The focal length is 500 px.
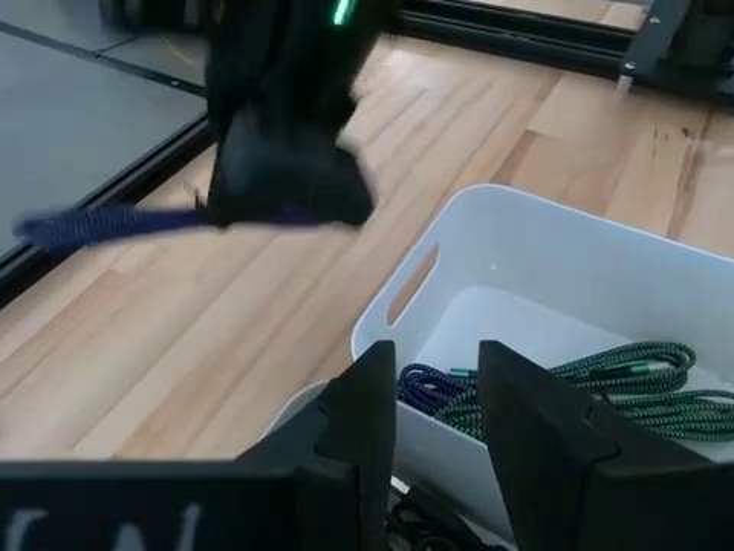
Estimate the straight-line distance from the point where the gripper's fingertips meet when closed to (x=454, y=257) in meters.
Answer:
0.19

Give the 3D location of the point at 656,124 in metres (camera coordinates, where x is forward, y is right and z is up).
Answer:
(0.425, 0.259, 0.135)

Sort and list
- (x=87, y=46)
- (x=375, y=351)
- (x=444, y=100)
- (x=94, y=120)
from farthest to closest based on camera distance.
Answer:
(x=87, y=46)
(x=94, y=120)
(x=444, y=100)
(x=375, y=351)

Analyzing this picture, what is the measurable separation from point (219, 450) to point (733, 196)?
404 millimetres

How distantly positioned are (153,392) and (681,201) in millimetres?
395

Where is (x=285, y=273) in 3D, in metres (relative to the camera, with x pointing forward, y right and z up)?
(0.355, -0.057, 0.002)

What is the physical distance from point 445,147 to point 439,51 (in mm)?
175

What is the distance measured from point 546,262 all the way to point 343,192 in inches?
6.26

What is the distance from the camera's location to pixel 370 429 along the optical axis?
68 mm

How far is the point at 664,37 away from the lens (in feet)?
1.53

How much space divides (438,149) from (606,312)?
21.3cm

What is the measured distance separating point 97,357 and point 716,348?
368mm

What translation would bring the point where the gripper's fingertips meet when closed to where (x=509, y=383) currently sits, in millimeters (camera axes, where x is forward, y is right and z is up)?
(-25, 8, 2)

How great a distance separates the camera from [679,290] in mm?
246

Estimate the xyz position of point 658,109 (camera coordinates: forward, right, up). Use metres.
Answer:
(0.440, 0.269, 0.153)

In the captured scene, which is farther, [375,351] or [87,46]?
[87,46]

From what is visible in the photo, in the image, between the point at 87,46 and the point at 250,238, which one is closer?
the point at 250,238

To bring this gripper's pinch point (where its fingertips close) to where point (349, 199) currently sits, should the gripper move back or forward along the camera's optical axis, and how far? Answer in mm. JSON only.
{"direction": "forward", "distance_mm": 72}

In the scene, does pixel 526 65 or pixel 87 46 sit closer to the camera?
pixel 526 65

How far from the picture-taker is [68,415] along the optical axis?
0.30m

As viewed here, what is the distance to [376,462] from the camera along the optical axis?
7.3 cm

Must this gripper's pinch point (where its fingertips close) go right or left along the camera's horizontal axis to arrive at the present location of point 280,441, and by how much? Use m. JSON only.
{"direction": "left", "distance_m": 0.027}

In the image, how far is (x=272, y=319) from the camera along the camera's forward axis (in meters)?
0.33

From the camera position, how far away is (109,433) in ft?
0.95

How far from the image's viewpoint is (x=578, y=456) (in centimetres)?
6.0

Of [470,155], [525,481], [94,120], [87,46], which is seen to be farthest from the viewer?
[87,46]

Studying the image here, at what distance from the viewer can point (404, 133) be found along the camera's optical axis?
1.478ft
